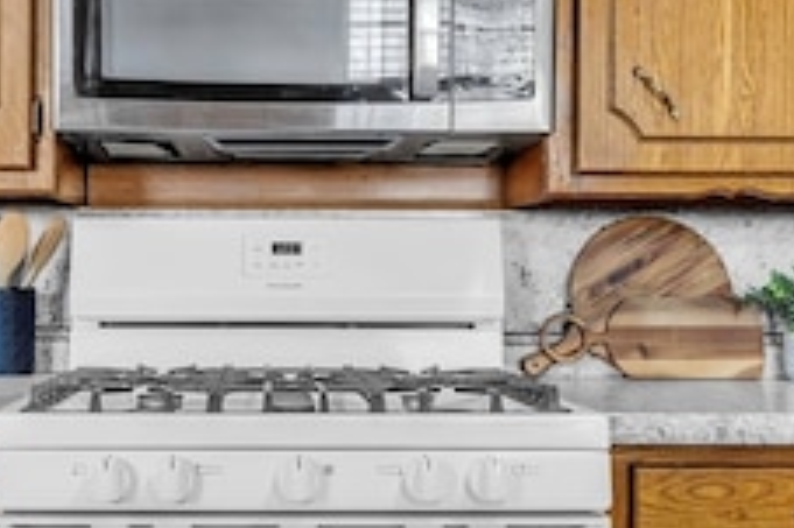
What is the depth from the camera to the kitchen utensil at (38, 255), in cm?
219.1
